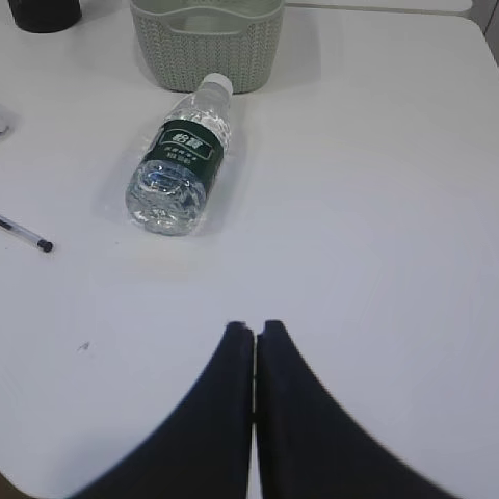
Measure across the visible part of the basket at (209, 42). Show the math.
True size ≈ 13.9 cm
Edge pixels: (139, 46), (277, 46)
Size in pixels = 277 - 139 = 138 px
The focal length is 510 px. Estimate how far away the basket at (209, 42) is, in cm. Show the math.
Distance = focal length * true size / size in pixels = 510 * 13.9 / 138 = 51.4 cm
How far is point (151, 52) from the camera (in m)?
0.515
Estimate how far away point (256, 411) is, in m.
0.102
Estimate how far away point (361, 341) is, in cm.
36.9
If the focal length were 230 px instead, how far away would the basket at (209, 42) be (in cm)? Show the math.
Distance = focal length * true size / size in pixels = 230 * 13.9 / 138 = 23.2 cm
